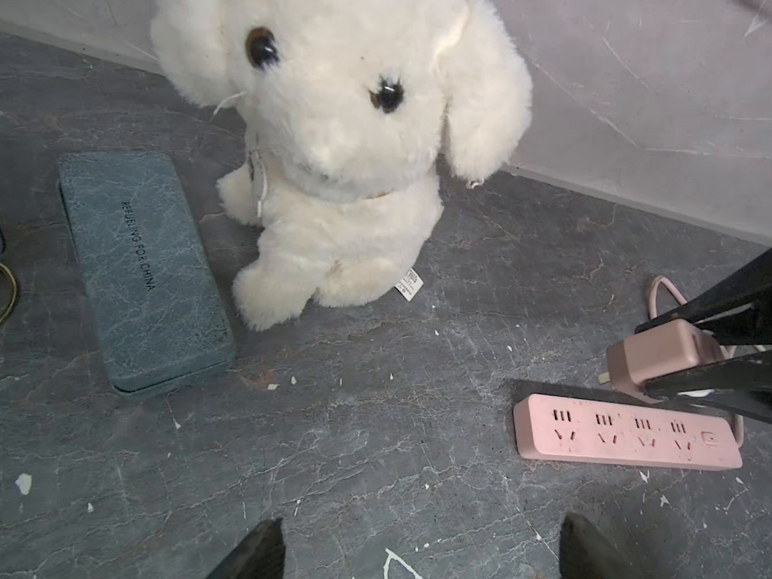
Q1. Work out how long the blue-grey case is. Roughly is fine.
A1. 16 centimetres

Q2. How far is the pink power strip located at x=569, y=430 to the blue-grey case located at x=164, y=332? Roughly is fine.
A2. 29 centimetres

Q3. Is the blue-grey case nearer the camera than the pink power strip, or is it the reverse?
A3. the blue-grey case

